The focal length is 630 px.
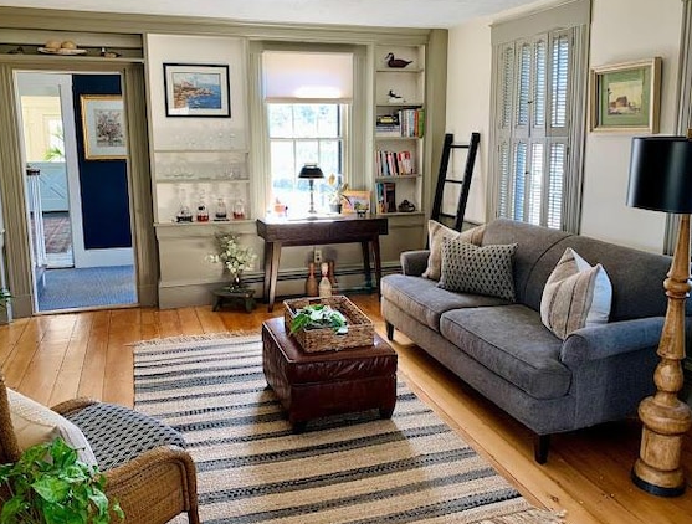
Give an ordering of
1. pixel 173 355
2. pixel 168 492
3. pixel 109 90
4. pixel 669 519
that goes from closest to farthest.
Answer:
pixel 168 492 → pixel 669 519 → pixel 173 355 → pixel 109 90

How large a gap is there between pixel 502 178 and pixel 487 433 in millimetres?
2324

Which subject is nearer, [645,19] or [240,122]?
[645,19]

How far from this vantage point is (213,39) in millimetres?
5210

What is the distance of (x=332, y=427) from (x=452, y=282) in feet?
4.32

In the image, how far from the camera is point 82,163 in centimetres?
703

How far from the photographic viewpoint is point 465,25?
5.31m

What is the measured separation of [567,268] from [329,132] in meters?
3.07

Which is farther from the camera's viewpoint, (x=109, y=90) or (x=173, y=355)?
(x=109, y=90)

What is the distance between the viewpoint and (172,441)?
213 centimetres

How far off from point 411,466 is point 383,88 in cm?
384

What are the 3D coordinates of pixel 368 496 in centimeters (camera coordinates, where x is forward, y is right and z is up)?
(261, 9, -97)

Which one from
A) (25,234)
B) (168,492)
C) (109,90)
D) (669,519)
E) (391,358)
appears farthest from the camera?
(109,90)

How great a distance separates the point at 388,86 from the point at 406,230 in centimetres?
135

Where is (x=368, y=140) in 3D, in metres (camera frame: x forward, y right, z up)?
(5.74, 0.20, 1.11)

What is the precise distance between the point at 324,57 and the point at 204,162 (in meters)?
1.41

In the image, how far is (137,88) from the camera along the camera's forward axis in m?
5.15

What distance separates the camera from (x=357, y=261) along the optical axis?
599 centimetres

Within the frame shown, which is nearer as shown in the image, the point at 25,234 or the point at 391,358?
the point at 391,358

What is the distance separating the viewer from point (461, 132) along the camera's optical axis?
546 cm

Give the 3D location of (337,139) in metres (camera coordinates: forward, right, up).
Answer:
(5.78, -0.08, 1.13)

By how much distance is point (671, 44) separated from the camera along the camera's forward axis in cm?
333

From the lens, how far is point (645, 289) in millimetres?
3063
